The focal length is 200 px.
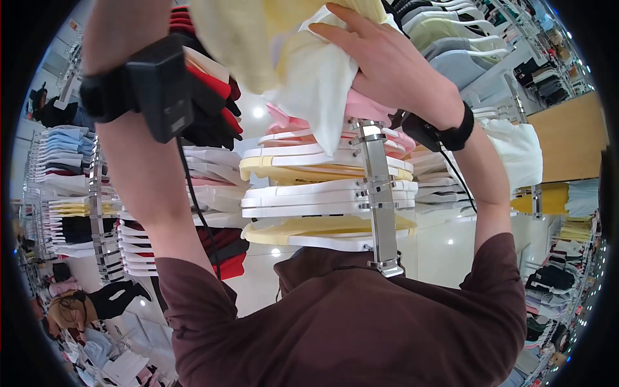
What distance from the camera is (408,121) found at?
0.232 meters

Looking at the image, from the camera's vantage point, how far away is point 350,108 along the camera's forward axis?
22.9cm

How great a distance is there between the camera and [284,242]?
0.391 meters

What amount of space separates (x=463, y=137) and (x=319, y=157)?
0.242 meters

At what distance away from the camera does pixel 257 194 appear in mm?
426

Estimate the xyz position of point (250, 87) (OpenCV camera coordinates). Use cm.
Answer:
(-6.8, -11.9, 18.6)

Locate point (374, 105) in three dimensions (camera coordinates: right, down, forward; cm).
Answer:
(7.5, -10.9, 21.3)

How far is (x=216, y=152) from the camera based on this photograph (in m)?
0.509

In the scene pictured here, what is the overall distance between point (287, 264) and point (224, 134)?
1.923 ft

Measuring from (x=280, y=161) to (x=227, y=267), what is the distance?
400 mm

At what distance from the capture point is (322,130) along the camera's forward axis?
0.851 feet

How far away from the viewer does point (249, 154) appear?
0.444 m

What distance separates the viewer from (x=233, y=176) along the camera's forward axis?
59.1 centimetres

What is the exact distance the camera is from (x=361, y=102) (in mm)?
218

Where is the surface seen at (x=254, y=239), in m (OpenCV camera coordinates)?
(-0.131, 0.096, 0.424)
